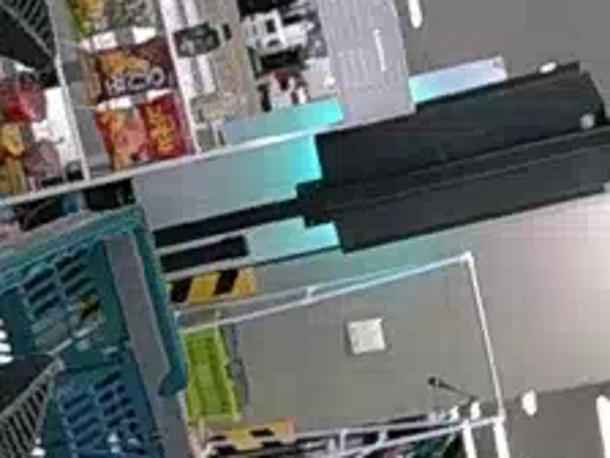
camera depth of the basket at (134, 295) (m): 0.53
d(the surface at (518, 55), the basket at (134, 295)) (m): 4.39
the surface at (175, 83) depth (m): 1.58
